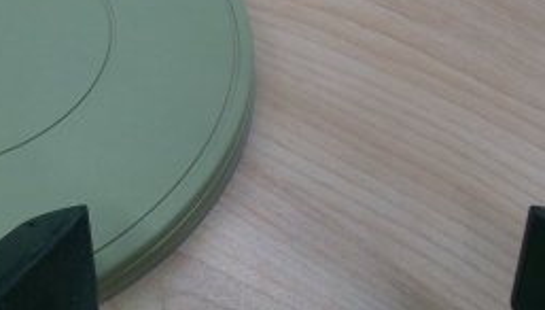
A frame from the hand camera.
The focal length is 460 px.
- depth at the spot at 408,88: 15.6 cm.
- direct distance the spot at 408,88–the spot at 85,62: 10.0 cm.
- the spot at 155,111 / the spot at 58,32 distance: 3.9 cm.
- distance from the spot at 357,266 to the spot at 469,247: 3.4 cm.
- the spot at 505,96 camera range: 15.9 cm.
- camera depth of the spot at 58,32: 13.2 cm.
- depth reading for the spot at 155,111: 12.3 cm.
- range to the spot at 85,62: 12.8 cm.
